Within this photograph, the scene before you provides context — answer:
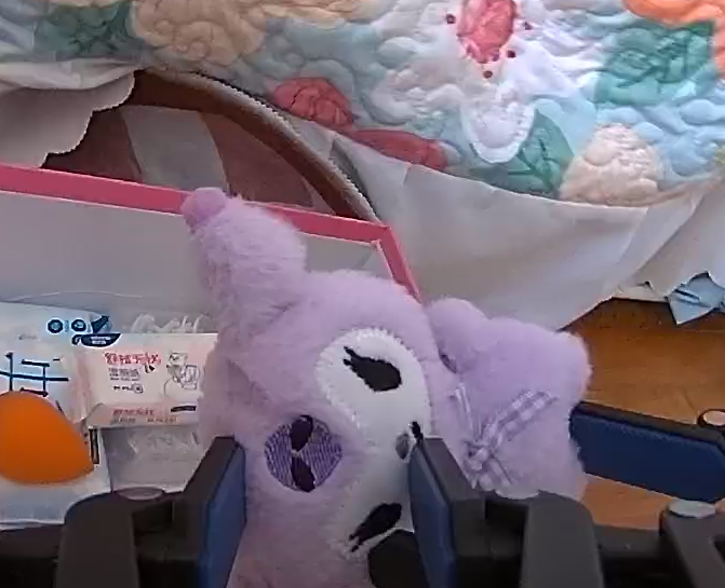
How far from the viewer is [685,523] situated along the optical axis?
3.58 inches

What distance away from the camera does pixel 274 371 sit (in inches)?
6.12

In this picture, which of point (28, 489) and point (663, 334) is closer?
point (28, 489)

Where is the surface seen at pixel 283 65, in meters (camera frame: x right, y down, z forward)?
(-0.038, -0.112, 0.381)

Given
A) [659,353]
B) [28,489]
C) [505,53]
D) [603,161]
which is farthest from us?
[659,353]

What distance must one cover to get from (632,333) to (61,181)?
53.0cm

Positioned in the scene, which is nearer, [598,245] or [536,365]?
[536,365]

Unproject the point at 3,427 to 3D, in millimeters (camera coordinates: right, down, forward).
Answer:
(-151, 58, 315)

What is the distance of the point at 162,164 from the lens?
0.484m

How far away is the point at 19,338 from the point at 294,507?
11.05 inches

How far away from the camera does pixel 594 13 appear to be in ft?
1.272

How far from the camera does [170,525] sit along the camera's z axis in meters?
0.103

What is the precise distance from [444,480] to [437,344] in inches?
2.41

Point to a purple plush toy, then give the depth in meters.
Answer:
(318, 360), 0.157 meters

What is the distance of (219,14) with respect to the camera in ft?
1.130

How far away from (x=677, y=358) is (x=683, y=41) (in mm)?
389

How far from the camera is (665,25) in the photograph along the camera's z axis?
15.41 inches

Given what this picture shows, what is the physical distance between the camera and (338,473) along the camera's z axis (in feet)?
0.493

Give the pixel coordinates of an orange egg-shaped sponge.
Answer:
(26, 445)
